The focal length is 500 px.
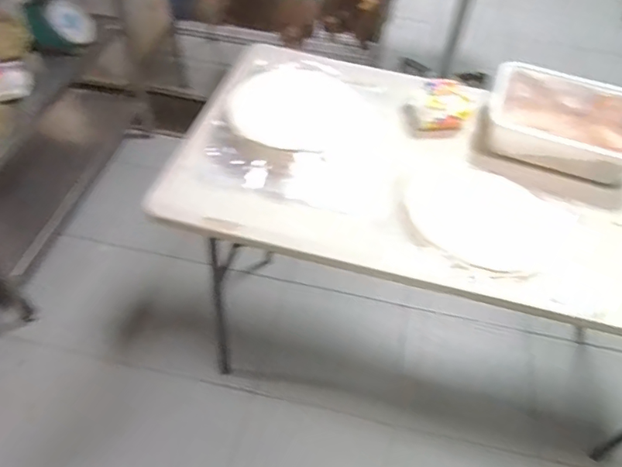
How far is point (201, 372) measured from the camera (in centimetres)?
154.2

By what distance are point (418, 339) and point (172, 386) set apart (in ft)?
2.601

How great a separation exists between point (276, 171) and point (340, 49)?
173.7cm

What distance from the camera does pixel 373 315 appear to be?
5.387 feet

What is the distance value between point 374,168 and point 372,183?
0.141 feet

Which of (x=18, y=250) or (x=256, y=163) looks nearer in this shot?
(x=256, y=163)

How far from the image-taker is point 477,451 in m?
1.383

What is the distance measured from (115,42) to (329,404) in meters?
1.457

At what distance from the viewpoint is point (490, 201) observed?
981 millimetres

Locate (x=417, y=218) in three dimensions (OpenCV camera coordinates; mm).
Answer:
(197, -29, 918)

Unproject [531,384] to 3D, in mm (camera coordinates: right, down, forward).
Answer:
(714, 488, 1577)

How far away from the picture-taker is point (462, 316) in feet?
5.682

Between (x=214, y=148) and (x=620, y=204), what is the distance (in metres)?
0.829

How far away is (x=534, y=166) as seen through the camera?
106.3 cm

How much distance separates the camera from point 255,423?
4.789 ft

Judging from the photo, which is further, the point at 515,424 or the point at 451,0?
the point at 451,0

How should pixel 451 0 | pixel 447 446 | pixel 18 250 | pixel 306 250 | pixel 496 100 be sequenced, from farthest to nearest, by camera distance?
pixel 451 0
pixel 18 250
pixel 447 446
pixel 496 100
pixel 306 250

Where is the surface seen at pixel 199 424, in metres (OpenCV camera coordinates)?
(-0.328, 0.564, 1.458)

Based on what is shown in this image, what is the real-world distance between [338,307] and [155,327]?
1.979 feet

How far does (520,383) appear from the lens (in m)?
1.577

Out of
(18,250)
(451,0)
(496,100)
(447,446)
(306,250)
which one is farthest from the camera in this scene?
(451,0)

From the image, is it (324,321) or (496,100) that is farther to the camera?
(324,321)

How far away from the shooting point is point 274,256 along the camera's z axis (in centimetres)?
183.7
